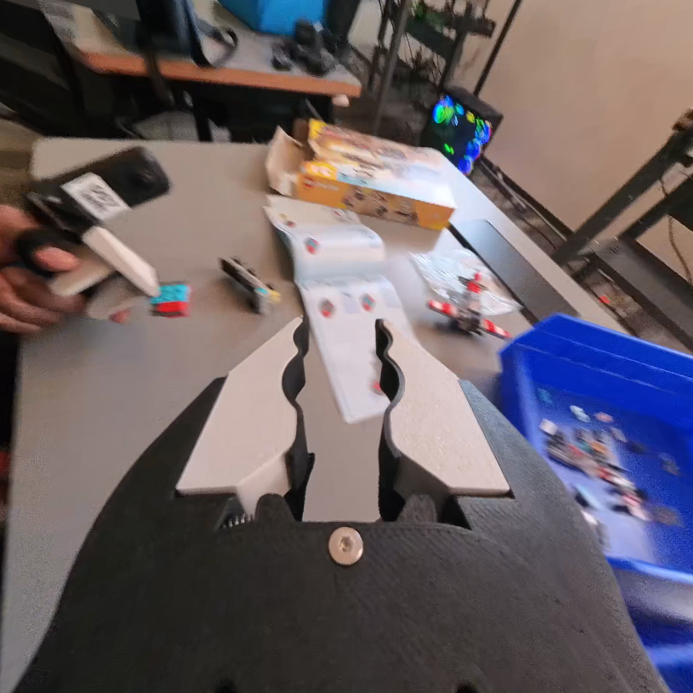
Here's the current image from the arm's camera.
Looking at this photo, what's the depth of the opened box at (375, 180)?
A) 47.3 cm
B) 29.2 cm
A
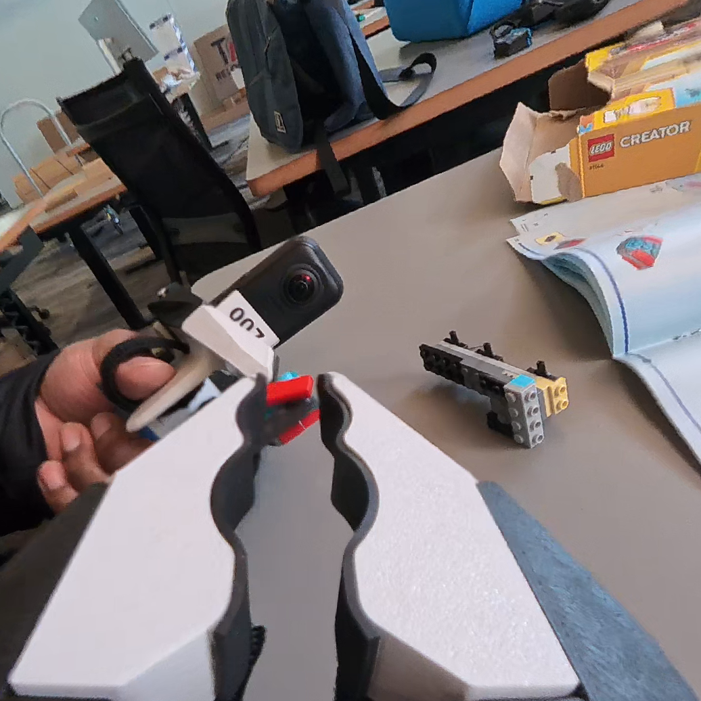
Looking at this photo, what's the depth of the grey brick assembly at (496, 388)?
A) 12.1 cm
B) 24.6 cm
B
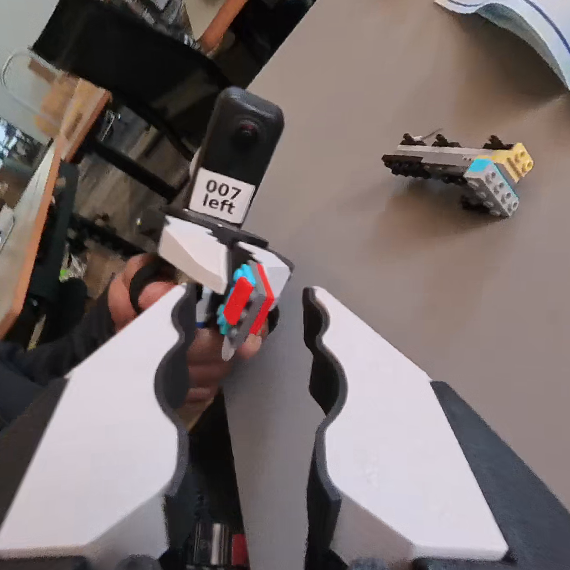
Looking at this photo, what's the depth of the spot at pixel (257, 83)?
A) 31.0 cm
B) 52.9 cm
B
